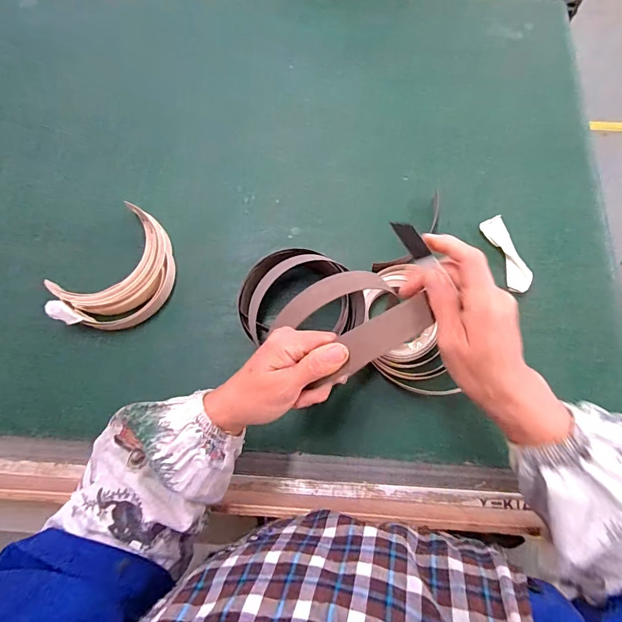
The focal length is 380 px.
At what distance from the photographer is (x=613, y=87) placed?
1.602 m

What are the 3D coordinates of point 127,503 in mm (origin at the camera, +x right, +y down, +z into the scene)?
(-143, 150, 326)

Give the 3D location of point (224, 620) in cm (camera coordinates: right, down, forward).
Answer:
(-4.8, 17.4, 23.6)

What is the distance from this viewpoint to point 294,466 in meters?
0.470

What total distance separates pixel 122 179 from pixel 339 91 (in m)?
0.378

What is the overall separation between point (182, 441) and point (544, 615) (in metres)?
0.261

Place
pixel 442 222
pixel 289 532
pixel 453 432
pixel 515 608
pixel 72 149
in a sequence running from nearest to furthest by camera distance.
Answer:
pixel 515 608
pixel 289 532
pixel 453 432
pixel 442 222
pixel 72 149

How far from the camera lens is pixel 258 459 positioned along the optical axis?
0.466m

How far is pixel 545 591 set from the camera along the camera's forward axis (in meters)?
0.246

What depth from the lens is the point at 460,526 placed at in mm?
360

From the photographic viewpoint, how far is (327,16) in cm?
63.9

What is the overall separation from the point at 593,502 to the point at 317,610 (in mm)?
194

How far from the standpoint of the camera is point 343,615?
220 millimetres

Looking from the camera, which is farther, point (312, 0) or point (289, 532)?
point (312, 0)

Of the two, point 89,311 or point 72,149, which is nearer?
point 89,311

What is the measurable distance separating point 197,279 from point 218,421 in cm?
28.2

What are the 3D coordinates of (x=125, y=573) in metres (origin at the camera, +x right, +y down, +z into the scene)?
(-0.138, 0.196, 0.316)

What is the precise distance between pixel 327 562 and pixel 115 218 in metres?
0.543

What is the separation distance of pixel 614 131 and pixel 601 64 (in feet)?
1.159

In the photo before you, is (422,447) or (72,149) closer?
(422,447)

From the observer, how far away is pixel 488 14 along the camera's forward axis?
606mm

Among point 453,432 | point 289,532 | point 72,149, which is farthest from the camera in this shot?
point 72,149

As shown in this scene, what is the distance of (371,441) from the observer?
0.464 m
